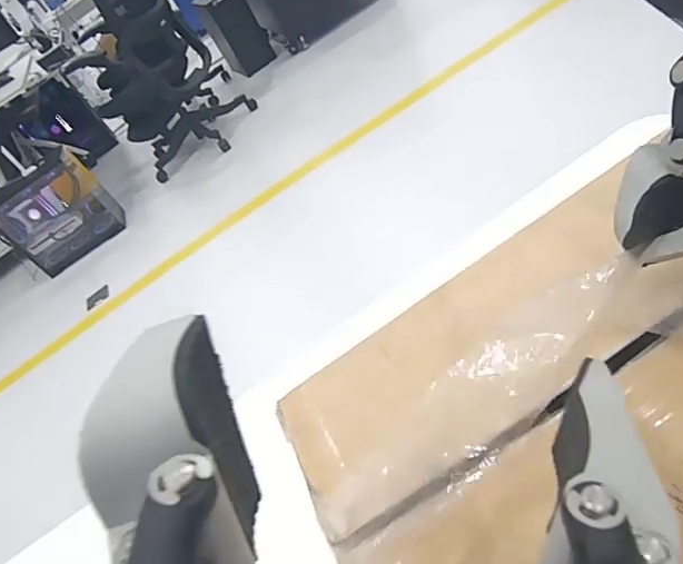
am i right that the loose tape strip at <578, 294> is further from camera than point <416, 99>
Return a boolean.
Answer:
false
